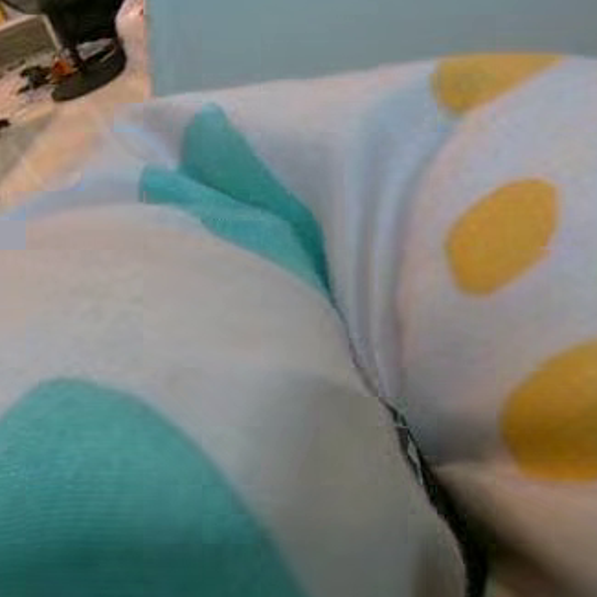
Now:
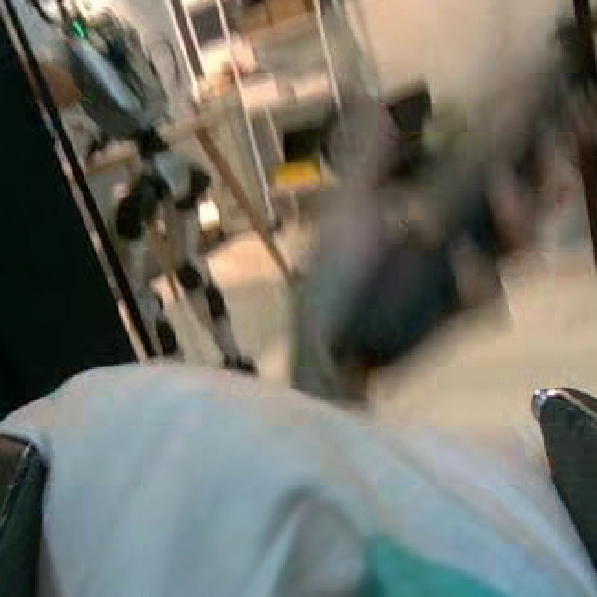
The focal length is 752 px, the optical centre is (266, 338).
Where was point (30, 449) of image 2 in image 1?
on the gripper
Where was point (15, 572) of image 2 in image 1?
on the gripper
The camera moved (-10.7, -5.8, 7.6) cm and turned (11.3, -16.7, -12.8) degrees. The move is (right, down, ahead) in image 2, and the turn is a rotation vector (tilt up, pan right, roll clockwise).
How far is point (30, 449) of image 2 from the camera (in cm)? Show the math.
Match in image 1: it moves with the camera, so can't triangulate
Depth by eye: about 8.7 cm
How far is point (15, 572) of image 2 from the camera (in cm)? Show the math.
Match in image 1: it moves with the camera, so can't triangulate
Depth by eye: about 7.6 cm
